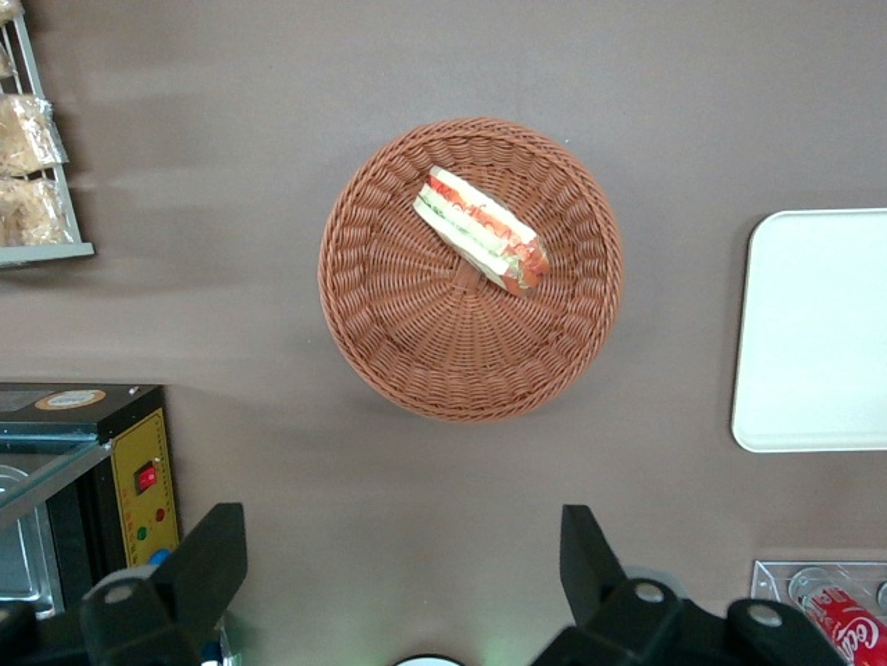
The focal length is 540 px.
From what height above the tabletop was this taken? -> About 57.5 centimeters.
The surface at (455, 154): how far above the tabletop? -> About 2.9 centimeters.
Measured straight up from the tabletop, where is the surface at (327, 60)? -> About 0.0 centimeters.
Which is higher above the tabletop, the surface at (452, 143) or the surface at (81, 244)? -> The surface at (452, 143).
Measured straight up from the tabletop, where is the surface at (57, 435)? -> About 12.5 centimeters.
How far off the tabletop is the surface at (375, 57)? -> About 0.0 centimeters.
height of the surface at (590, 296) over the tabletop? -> About 3.6 centimeters.
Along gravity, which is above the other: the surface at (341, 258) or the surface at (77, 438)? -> The surface at (77, 438).
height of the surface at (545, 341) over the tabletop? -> About 1.6 centimeters.
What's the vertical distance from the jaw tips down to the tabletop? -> About 42.8 centimeters.
